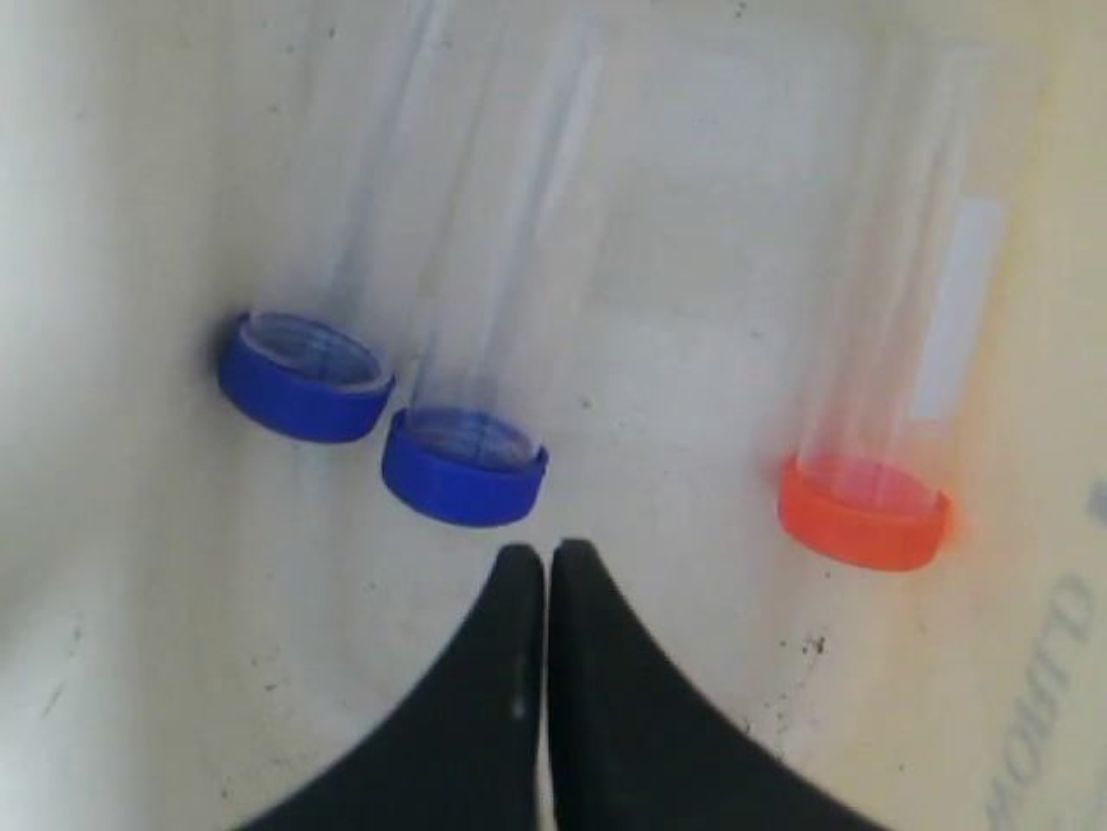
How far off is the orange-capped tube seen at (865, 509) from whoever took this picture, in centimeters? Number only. 17.8
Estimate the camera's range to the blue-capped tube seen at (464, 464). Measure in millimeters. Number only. 168
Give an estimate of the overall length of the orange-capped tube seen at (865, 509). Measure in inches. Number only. 4.1
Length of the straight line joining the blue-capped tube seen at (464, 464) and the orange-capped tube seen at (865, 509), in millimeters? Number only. 84
